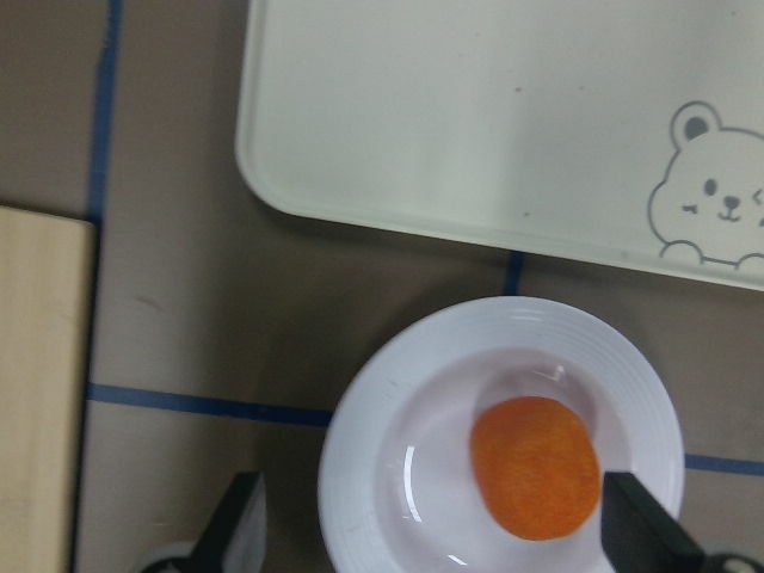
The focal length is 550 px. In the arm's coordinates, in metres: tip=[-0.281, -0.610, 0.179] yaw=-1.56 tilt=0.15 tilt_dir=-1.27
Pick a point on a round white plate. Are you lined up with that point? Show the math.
Round white plate: pixel (401, 507)
Spot straight below the gripper: (372, 375)
Offset right in the image ≈ 0.019 m
Offset up in the image ≈ -0.086 m
Image right, in the arm's axes = (cos(yaw), sin(yaw)) = (cos(-1.56), sin(-1.56)) = (0.011, -1.000)
Image up, in the arm's axes = (-sin(yaw), cos(yaw)) = (1.000, 0.011)
Move = offset right × image right + offset up × image up = 0.019 × (0.011, -1.000) + (-0.086) × (1.000, 0.011) = (-0.086, -0.020) m
Target = tip + move = (-0.281, -0.610) + (-0.086, -0.020) = (-0.367, -0.630) m
Distance to move = √((-0.086)² + (-0.020)²) = 0.088 m
Lined up (within 0.02 m)? 0.088 ≥ 0.02, so no
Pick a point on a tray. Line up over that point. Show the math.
Tray: pixel (571, 130)
Spot straight below the gripper: (372, 375)
Offset right in the image ≈ 0.127 m
Offset up in the image ≈ 0.140 m
Image right, in the arm's axes = (cos(yaw), sin(yaw)) = (cos(-1.56), sin(-1.56)) = (0.011, -1.000)
Image up, in the arm's axes = (-sin(yaw), cos(yaw)) = (1.000, 0.011)
Move = offset right × image right + offset up × image up = 0.127 × (0.011, -1.000) + 0.140 × (1.000, 0.011) = (0.141, -0.125) m
Target = tip + move = (-0.281, -0.610) + (0.141, -0.125) = (-0.140, -0.735) m
Distance to move = √(0.141² + (-0.125)²) = 0.188 m
Lined up before the move (within 0.02 m)? 0.188 ≥ 0.02, so no
